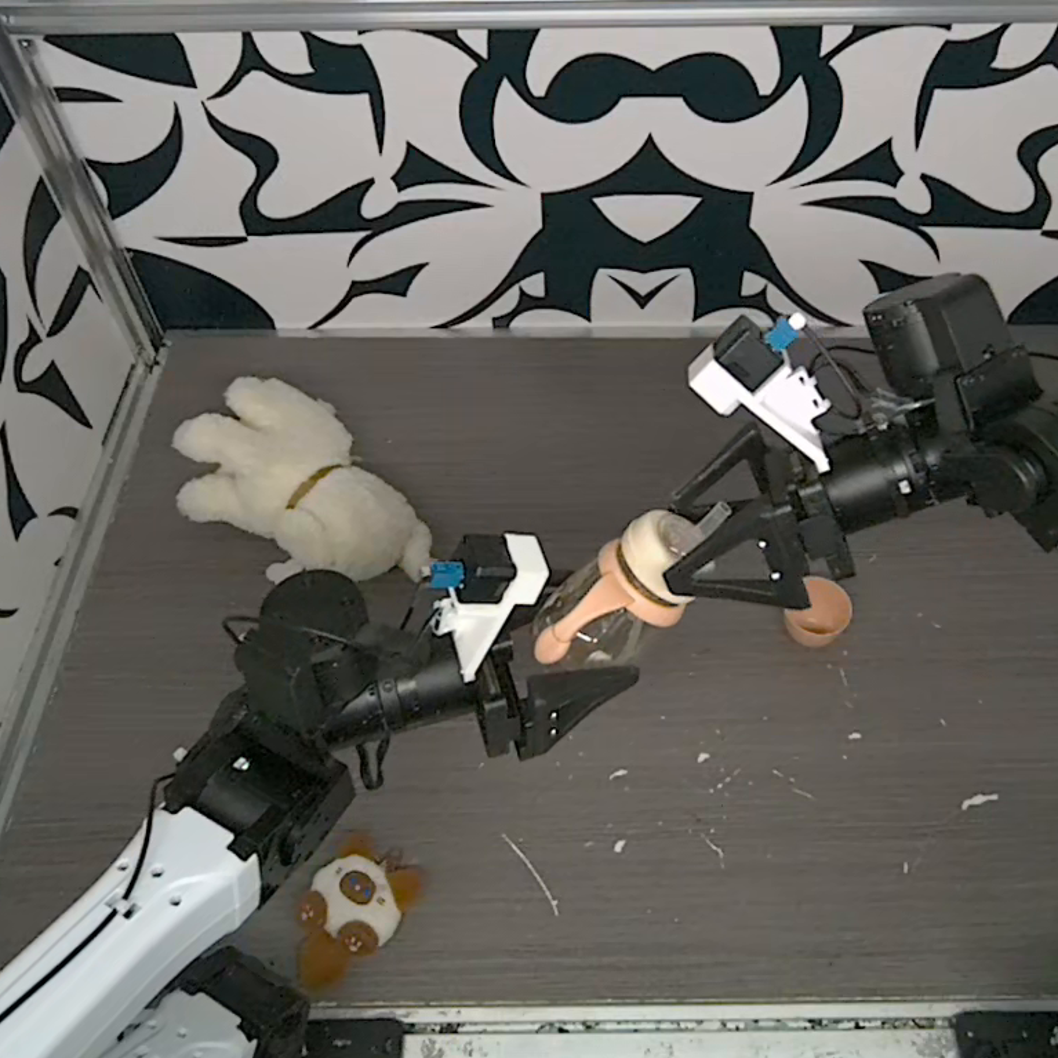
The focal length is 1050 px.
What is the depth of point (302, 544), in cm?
94.9
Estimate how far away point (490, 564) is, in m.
0.58
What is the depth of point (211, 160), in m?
1.08
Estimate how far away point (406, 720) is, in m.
0.62
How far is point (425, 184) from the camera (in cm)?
110.6
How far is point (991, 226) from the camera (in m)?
1.17
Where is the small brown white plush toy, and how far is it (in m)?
(356, 904), 0.805 m
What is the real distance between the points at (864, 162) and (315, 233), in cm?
59.2
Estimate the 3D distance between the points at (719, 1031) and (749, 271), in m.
0.78
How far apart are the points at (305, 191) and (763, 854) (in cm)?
80.1
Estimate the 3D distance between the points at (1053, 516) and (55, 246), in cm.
100.6
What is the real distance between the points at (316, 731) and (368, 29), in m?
0.68
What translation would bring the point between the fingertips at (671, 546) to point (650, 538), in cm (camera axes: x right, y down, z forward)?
-1.3, -0.6, -0.9
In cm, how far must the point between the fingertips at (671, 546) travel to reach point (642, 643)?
6.8
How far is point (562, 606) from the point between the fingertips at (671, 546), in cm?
10.7
